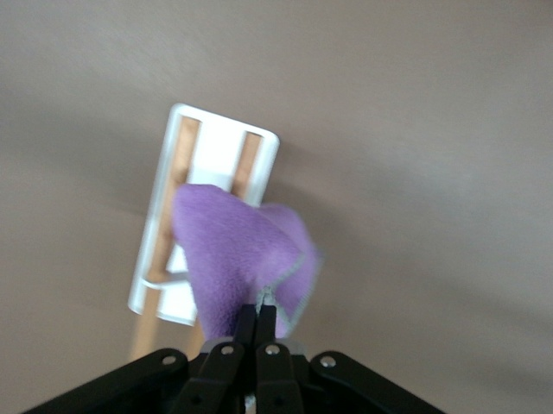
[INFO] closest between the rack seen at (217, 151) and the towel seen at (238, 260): the towel
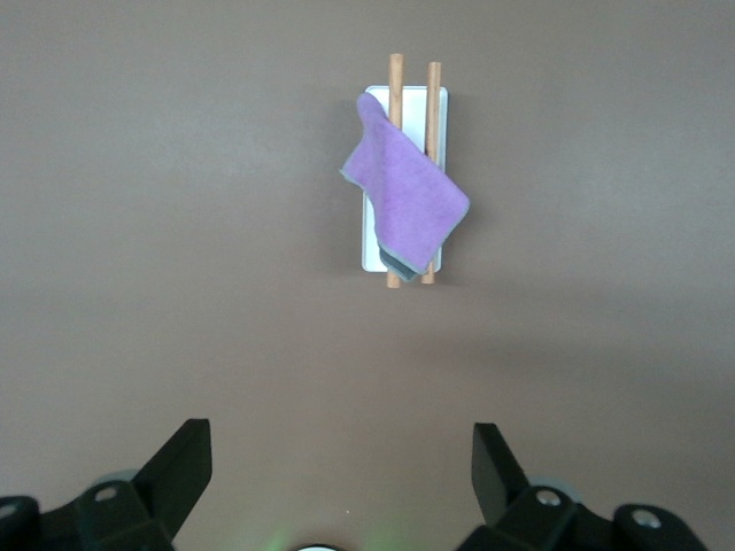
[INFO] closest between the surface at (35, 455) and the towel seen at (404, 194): the towel seen at (404, 194)
